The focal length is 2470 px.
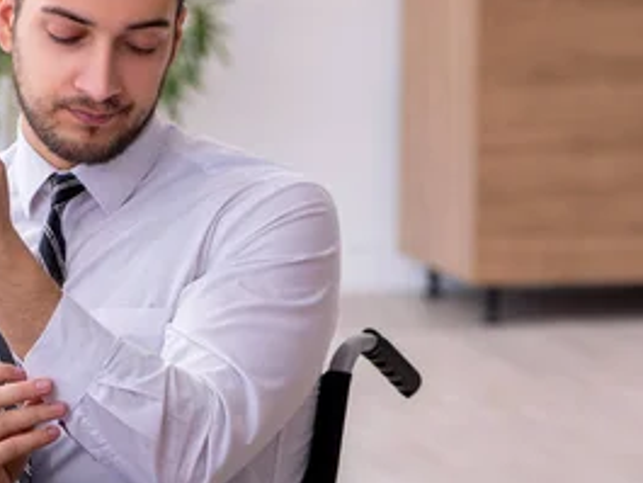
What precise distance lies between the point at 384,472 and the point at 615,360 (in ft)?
4.64

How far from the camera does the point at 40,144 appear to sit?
2.59 metres

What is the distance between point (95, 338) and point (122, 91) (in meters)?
0.30

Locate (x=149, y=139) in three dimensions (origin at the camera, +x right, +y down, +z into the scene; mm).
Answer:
(-181, -107, 2591)

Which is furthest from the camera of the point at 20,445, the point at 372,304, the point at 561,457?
the point at 372,304

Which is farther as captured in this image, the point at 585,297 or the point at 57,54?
the point at 585,297

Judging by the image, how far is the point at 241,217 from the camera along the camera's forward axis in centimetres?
254

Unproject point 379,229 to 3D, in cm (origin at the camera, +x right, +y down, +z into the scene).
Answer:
(17, -4, 738)

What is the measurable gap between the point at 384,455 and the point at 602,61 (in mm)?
1875

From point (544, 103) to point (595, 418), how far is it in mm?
1335

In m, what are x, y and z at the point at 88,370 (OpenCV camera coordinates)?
(-0.21, 0.12, 2.21)

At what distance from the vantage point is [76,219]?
258 cm

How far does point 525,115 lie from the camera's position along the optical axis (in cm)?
677

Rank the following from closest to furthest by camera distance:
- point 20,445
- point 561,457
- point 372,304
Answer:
point 20,445
point 561,457
point 372,304

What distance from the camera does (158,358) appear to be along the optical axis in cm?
227

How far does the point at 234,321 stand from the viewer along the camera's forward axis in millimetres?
2412

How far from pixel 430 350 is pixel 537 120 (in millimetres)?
749

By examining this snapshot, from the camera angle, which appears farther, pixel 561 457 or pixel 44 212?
pixel 561 457

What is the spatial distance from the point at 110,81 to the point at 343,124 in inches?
194

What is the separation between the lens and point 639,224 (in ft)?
22.7

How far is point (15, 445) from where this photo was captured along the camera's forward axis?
2.22 m

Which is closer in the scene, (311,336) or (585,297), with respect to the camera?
(311,336)

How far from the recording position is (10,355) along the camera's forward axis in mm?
2479
